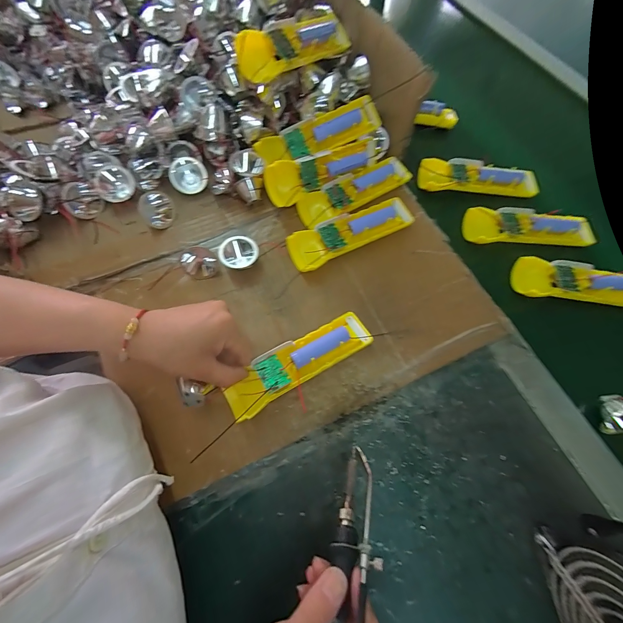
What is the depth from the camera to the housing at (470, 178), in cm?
43.0
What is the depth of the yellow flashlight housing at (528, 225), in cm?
39.2
